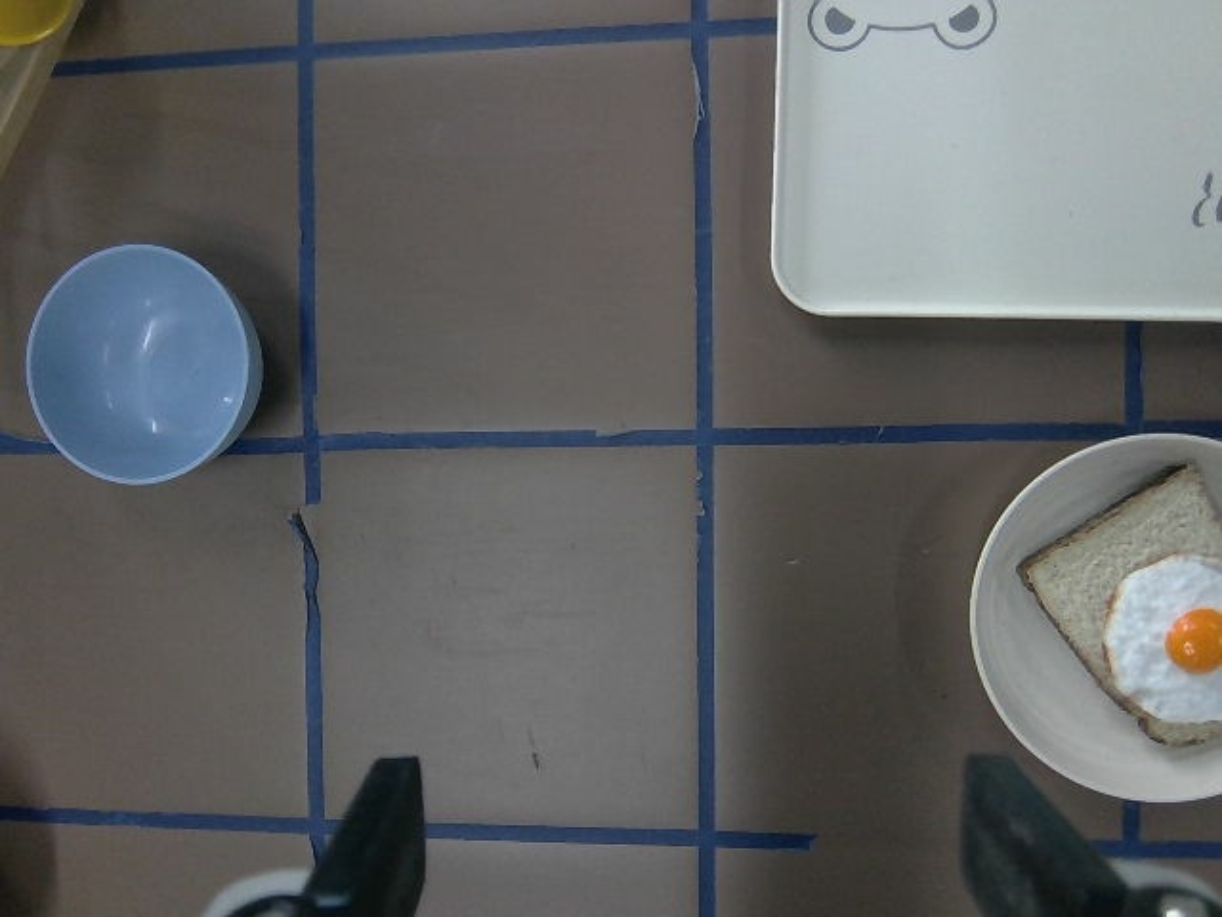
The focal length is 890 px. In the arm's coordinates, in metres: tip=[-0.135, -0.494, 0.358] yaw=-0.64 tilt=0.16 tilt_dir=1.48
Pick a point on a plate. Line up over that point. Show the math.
Plate: at (1051, 702)
Spot straight below the gripper: (696, 574)
Gap right in the picture ≈ 0.199 m
Gap up in the picture ≈ -0.073 m
Picture right, in the arm's axes = (cos(yaw), sin(yaw)) = (cos(-0.64), sin(-0.64)) = (0.802, -0.597)
Picture up, in the arm's axes = (-sin(yaw), cos(yaw)) = (0.597, 0.802)
Move = gap right × picture right + gap up × picture up = 0.199 × (0.802, -0.597) + (-0.073) × (0.597, 0.802) = (0.116, -0.177) m
New position = tip + move = (-0.135, -0.494) + (0.116, -0.177) = (-0.019, -0.671) m
Length of the move = √(0.116² + (-0.177)²) = 0.212 m
Already lined up (within 0.02 m)? 0.212 ≥ 0.02, so no
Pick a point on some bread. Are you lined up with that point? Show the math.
Bread: at (1075, 574)
Spot straight below the gripper: (696, 574)
Gap right in the picture ≈ 0.207 m
Gap up in the picture ≈ 0.000 m
Picture right, in the arm's axes = (cos(yaw), sin(yaw)) = (cos(-0.64), sin(-0.64)) = (0.802, -0.597)
Picture up, in the arm's axes = (-sin(yaw), cos(yaw)) = (0.597, 0.802)
Move = gap right × picture right + gap up × picture up = 0.207 × (0.802, -0.597) + 0.000 × (0.597, 0.802) = (0.166, -0.124) m
New position = tip + move = (-0.135, -0.494) + (0.166, -0.124) = (0.031, -0.618) m
Length of the move = √(0.166² + (-0.124)²) = 0.207 m
Lined up (within 0.02 m)? 0.207 ≥ 0.02, so no
